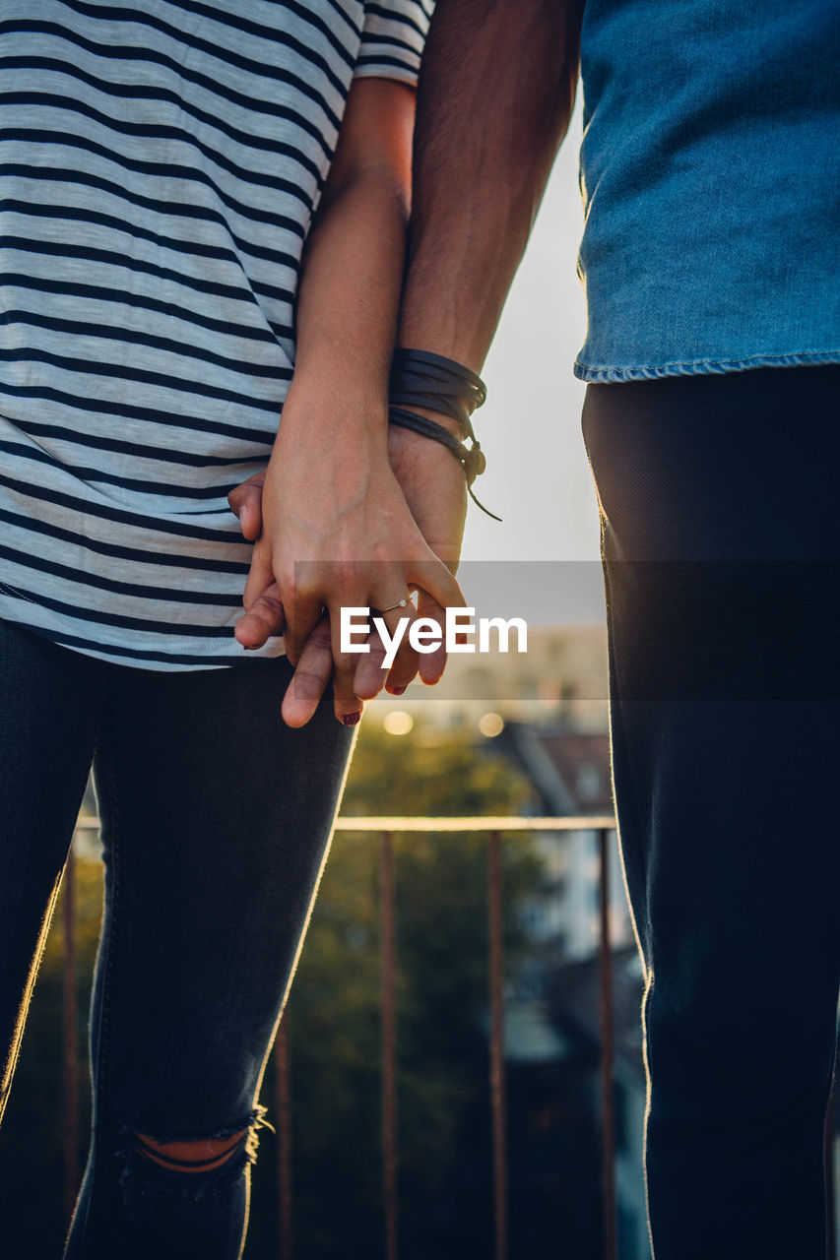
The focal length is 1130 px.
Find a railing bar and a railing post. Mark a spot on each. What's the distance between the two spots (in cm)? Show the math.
Railing bar: at (450, 822), depth ≈ 107.2 cm
Railing post: at (70, 1036), depth ≈ 126.4 cm
Gap across the image ≈ 50.2 cm
Depth gap = 126.4 - 107.2 = 19.2 cm
Distance = √(gap across the image² + depth gap²) = √(50.2² + 19.2²) = 53.7 cm
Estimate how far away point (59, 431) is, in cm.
45.5
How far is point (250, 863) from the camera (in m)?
0.518
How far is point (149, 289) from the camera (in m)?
0.473
